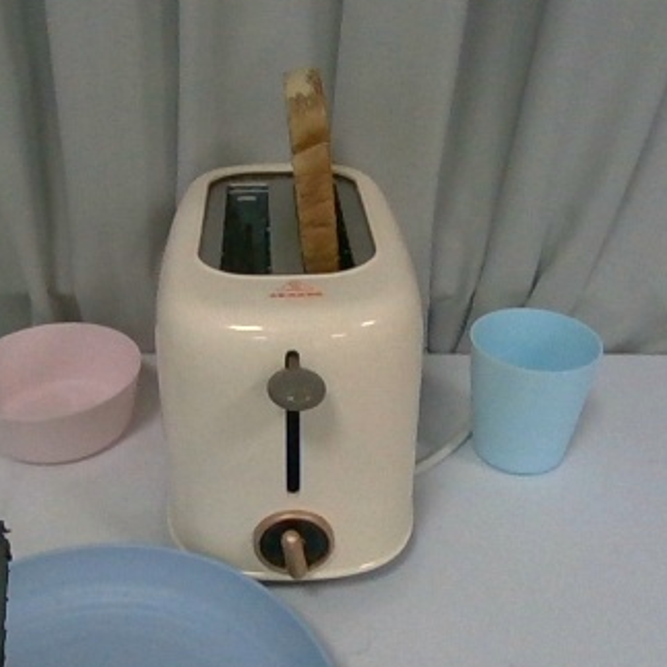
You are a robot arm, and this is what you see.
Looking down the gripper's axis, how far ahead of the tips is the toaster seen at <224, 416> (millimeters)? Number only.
233

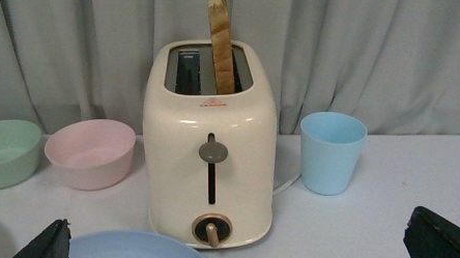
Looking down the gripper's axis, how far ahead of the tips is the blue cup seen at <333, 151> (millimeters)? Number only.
315

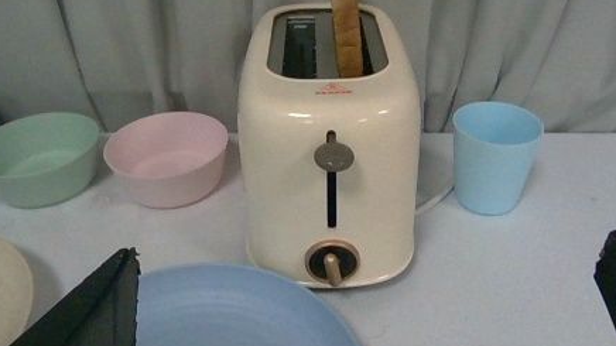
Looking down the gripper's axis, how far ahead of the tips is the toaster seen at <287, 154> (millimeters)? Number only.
234

